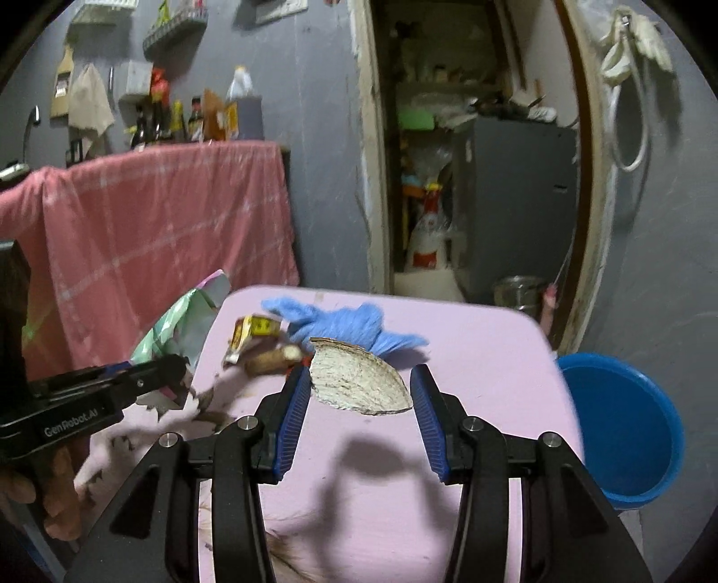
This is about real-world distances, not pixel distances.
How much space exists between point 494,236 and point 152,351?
1.16 m

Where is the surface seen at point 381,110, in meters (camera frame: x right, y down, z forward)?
(0.071, -0.525, 0.637)

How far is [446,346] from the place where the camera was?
0.27 meters

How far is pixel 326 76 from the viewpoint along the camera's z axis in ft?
1.85

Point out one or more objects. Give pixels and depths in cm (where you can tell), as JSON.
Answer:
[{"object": "blue basin", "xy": [623, 426]}, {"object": "table", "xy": [471, 381], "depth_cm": 22.1}, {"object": "pale shell-like scrap", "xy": [359, 376], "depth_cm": 12.6}, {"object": "blue cloth", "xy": [341, 323], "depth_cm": 23.7}, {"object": "brown stub", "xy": [269, 358], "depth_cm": 24.0}, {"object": "pink checked cloth", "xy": [148, 233], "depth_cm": 29.7}]

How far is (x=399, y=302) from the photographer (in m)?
0.36

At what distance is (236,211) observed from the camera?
19.01 inches

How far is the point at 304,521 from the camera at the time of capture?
0.397ft

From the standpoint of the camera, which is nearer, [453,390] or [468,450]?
[468,450]

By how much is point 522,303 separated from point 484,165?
546mm

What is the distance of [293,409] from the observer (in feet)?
0.28

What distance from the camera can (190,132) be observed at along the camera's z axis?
624 mm

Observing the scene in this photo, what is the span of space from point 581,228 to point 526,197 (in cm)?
31.3

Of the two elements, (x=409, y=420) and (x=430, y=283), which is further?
(x=430, y=283)

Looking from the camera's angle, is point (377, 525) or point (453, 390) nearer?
point (377, 525)

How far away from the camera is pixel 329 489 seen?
0.14 m

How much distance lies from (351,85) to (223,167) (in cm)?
42.1

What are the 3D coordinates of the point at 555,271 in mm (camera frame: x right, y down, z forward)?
(904, -124, 1008)
